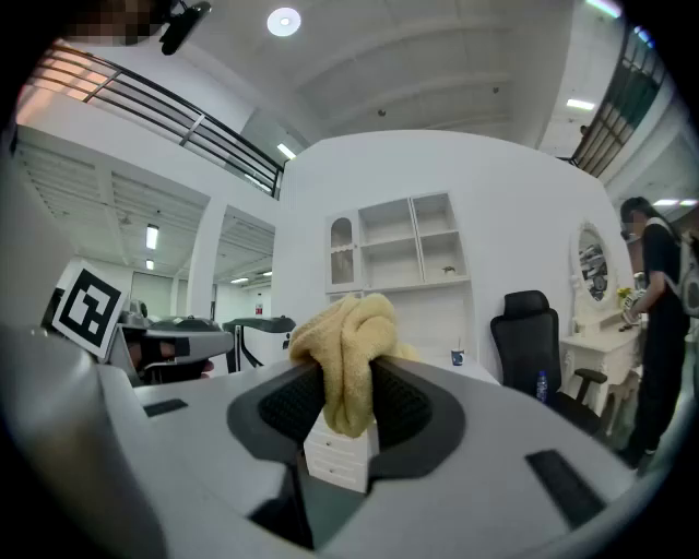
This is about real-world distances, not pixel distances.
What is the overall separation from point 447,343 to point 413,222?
2.955ft

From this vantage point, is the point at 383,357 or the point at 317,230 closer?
the point at 383,357

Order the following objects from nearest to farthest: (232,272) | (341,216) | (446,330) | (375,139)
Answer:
(446,330) < (341,216) < (375,139) < (232,272)

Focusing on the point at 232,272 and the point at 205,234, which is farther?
the point at 232,272

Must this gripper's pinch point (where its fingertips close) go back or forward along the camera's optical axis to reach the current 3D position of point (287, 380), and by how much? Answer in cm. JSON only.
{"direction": "back", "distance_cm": 4.2}

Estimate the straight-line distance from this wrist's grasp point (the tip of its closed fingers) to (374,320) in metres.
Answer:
0.032

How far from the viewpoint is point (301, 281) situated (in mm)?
1724

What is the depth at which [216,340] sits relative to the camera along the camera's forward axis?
0.157m

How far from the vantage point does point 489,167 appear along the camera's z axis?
102.9cm

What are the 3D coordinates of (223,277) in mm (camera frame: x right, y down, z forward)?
(-4408, 70, 4803)

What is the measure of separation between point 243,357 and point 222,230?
2276 millimetres

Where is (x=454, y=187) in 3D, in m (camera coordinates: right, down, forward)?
(0.863, -0.744, 1.148)

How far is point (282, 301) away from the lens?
5.967ft

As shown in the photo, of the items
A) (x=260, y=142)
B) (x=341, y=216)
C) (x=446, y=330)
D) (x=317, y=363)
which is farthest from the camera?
(x=260, y=142)

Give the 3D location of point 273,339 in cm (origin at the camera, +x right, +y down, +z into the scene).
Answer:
(-62.5, 50.6, 119.4)

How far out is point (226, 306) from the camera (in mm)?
5457

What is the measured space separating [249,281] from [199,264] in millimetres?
4329

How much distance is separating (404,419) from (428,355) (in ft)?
4.161

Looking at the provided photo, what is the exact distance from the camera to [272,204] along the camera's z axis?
86.03 inches

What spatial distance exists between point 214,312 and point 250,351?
255.99 inches

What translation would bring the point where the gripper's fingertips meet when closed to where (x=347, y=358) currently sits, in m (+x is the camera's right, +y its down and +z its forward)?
(0.004, -0.002, -0.011)

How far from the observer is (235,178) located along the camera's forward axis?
1653mm

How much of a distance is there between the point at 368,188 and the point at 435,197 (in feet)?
2.373

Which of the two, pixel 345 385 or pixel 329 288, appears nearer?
pixel 345 385

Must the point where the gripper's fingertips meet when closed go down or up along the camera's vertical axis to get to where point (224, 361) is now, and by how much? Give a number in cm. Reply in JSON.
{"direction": "down", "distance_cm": 50.3}

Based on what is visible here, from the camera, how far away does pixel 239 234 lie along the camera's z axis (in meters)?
2.497

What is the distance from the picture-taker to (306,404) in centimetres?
7.5
